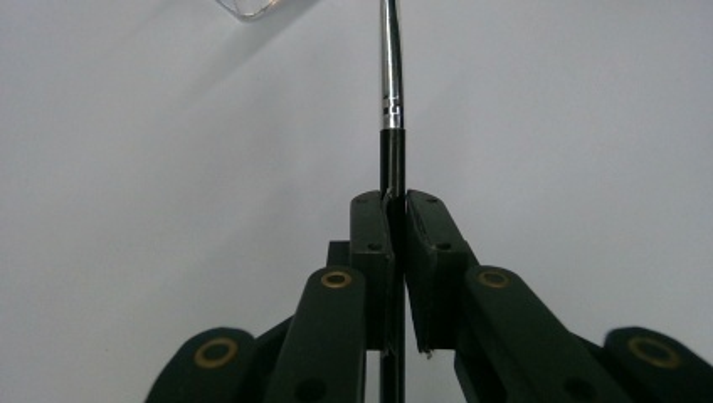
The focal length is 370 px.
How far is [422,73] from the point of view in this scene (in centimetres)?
19.2

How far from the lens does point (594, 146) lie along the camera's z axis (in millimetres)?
176

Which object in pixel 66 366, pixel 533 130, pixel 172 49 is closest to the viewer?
pixel 66 366

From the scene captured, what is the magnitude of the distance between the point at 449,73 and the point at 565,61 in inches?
2.48

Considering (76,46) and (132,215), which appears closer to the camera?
(132,215)

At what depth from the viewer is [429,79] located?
0.191 metres

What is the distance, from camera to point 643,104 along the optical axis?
18.3 cm

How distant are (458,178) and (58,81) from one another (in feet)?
0.707

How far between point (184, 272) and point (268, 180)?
0.178 ft

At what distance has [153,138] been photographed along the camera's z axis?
18.1 centimetres

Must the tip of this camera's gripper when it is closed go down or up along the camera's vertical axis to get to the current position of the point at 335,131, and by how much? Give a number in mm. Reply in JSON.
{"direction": "up", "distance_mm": 42}

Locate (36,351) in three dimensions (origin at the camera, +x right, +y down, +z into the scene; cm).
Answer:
(-13.0, 6.1, 14.7)

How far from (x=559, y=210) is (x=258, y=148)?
0.470 ft

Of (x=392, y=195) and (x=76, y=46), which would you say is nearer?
(x=392, y=195)

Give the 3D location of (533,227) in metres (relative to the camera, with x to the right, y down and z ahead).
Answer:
(0.078, 0.012, 0.162)

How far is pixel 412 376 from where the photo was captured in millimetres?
135

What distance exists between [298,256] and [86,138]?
4.93 inches

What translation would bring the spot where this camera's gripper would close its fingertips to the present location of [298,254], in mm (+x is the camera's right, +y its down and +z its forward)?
(-35, 16, 46)

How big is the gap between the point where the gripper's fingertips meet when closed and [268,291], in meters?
0.069

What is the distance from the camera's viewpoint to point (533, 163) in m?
0.173

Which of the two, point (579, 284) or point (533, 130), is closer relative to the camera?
point (579, 284)

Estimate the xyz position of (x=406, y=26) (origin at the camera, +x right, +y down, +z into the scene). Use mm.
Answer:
(27, -98, 203)

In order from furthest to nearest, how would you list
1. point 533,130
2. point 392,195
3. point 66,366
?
point 533,130 → point 66,366 → point 392,195

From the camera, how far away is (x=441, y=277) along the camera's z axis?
0.242 ft

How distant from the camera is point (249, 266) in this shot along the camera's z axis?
158 millimetres

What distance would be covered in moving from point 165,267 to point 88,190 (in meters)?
0.057

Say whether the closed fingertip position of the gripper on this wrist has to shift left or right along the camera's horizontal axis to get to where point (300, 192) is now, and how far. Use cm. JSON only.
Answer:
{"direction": "left", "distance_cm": 3.6}
